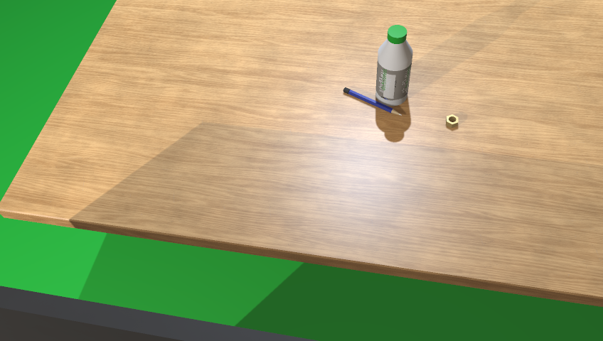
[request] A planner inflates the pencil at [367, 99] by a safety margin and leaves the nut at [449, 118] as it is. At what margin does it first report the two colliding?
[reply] Roughly 7.5 centimetres.
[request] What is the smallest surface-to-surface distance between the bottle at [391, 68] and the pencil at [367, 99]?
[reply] Roughly 0.4 centimetres.
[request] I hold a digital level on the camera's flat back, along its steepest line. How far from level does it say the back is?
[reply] Roughly 35°.
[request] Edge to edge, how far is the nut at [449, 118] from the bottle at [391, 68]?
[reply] Roughly 8.0 centimetres.
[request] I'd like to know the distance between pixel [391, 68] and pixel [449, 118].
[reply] Roughly 13.6 centimetres.
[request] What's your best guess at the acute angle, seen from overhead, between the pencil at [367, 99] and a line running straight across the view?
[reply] Roughly 35°.
